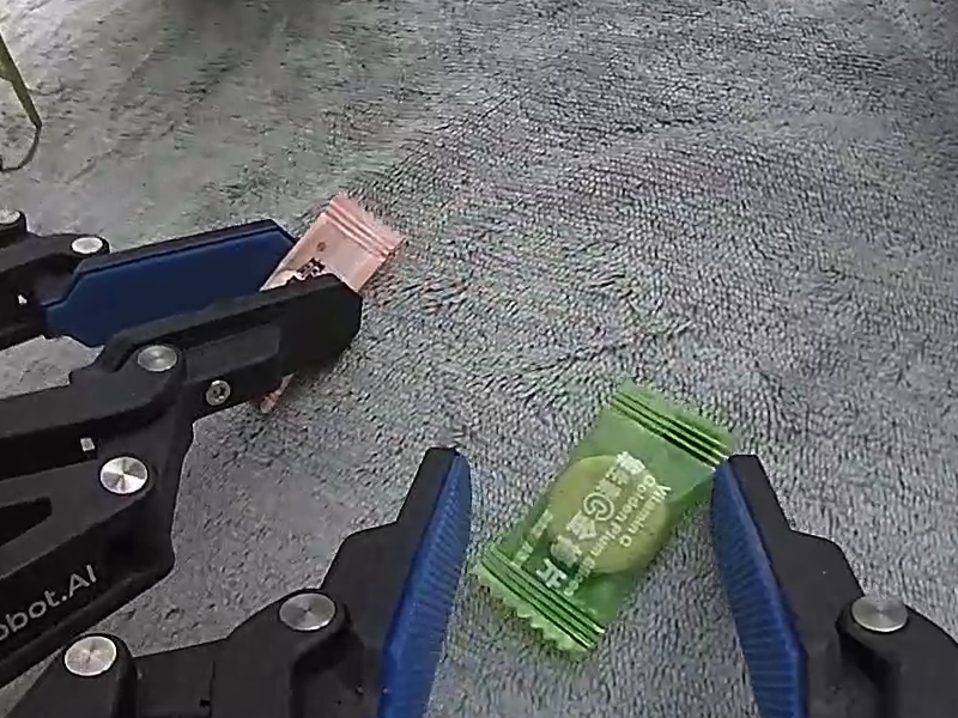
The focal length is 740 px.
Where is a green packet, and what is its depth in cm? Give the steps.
Pixel: (635, 478)
Opposite edges: (523, 618), (680, 408)
Size in the image = sqrt((680 - 523)^2 + (618 - 408)^2) = 262 px
Real size: about 4.6 cm
Distance from the camera = focal length * real size / size in the image = 740 * 4.6 / 262 = 13.0 cm
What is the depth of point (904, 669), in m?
0.065
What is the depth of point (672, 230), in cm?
14.8
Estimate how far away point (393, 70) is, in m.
0.183
